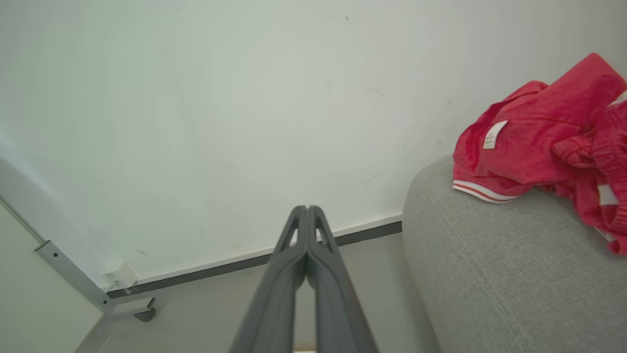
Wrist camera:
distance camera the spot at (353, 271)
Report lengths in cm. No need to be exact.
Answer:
70
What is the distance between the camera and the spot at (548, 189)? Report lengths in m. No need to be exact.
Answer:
0.26
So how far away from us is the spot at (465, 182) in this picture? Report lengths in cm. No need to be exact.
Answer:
33
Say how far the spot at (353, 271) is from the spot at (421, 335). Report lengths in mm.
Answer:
244
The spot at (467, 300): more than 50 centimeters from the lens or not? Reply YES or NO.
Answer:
NO.
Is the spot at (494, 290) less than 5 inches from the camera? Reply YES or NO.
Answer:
NO.
